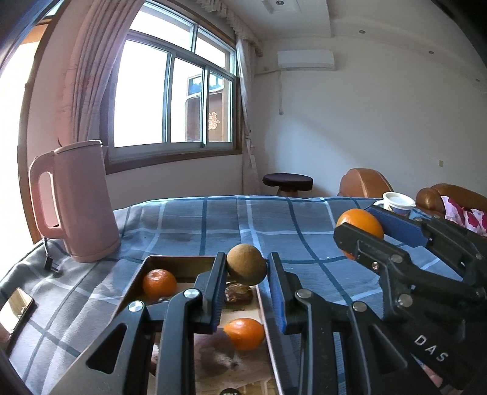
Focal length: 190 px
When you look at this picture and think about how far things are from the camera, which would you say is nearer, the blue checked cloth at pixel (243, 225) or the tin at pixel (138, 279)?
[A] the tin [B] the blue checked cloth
[A] the tin

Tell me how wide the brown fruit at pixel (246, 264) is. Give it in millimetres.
24 millimetres.

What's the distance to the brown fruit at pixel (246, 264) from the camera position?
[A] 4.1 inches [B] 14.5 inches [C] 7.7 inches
[A] 4.1 inches

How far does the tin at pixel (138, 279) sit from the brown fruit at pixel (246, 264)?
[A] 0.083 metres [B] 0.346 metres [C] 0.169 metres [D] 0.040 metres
[C] 0.169 metres

